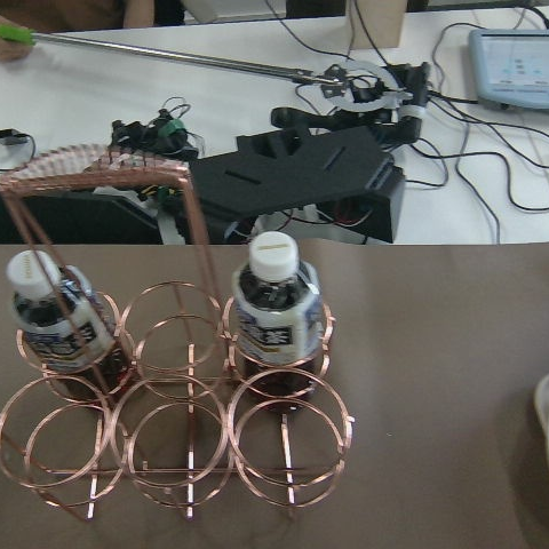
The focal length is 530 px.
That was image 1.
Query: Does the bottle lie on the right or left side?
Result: left
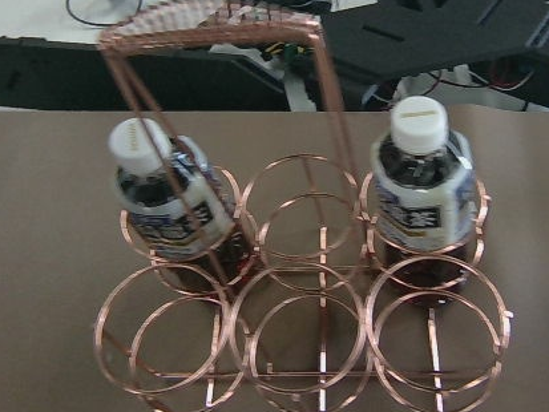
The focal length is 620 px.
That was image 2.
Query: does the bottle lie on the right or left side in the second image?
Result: left
